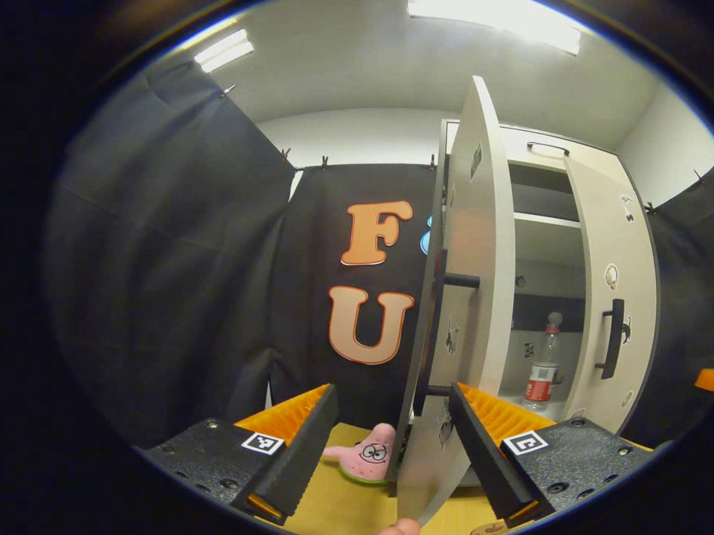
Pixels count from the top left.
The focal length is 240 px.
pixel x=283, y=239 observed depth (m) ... 0.938
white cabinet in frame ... YES
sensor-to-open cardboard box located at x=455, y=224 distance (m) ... not in the image
